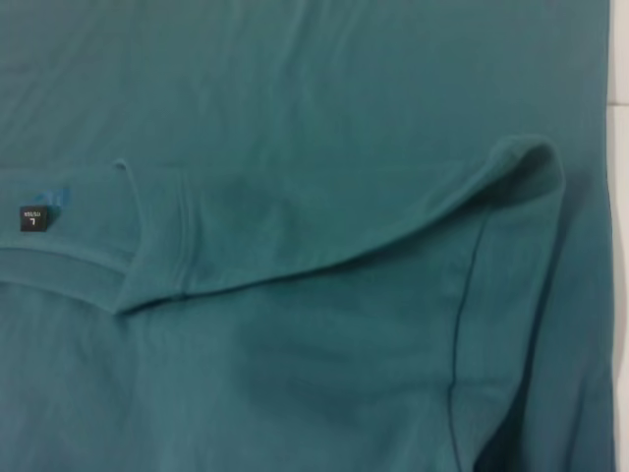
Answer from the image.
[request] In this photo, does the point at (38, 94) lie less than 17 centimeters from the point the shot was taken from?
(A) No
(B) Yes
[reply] A
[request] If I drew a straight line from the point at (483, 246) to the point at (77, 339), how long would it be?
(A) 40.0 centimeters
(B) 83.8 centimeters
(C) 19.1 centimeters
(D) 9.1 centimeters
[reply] C
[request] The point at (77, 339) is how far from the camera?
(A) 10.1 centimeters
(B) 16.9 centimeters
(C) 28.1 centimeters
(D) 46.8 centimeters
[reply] C
